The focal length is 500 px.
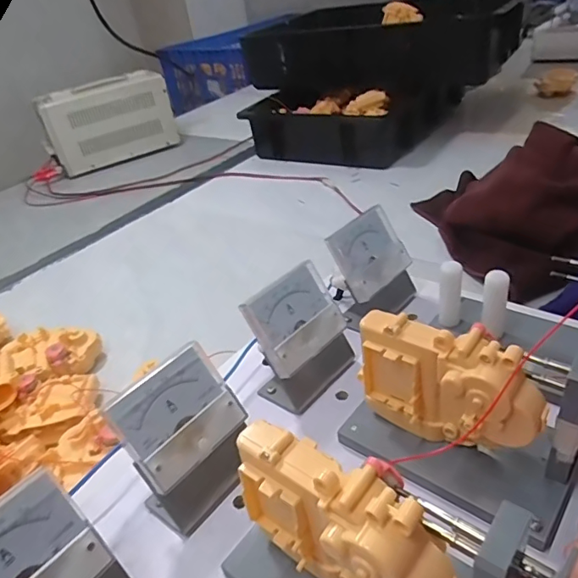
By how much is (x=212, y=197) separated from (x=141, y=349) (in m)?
0.349

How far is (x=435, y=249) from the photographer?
23.89 inches

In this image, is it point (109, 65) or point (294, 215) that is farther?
point (109, 65)

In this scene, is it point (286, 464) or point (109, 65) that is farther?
point (109, 65)

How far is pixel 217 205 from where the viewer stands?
79.5 centimetres

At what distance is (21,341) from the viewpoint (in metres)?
0.518

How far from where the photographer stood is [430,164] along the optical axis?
0.833 m

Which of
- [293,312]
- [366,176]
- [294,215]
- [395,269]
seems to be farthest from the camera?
[366,176]

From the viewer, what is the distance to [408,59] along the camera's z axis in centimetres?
85.1

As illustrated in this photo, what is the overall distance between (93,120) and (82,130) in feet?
0.098

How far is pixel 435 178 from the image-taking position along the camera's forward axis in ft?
2.602

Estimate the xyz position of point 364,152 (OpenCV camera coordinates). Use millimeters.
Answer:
(128, -234, 852)

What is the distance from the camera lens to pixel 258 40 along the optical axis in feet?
3.107

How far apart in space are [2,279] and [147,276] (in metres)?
0.224

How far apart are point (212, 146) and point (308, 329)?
0.906m

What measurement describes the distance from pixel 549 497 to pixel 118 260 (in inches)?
23.91

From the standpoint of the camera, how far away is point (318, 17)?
1.153 metres

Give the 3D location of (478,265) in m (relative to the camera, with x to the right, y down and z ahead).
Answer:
(0.211, -0.026, 0.554)

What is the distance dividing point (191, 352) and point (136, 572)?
0.116 m

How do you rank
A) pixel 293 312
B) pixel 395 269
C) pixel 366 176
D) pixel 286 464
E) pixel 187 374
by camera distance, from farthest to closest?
pixel 366 176 > pixel 395 269 > pixel 293 312 > pixel 187 374 > pixel 286 464

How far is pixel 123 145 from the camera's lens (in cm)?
107.6

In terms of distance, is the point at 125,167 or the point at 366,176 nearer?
the point at 366,176

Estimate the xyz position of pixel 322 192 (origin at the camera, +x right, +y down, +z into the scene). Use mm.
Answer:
(54, -155, 800)
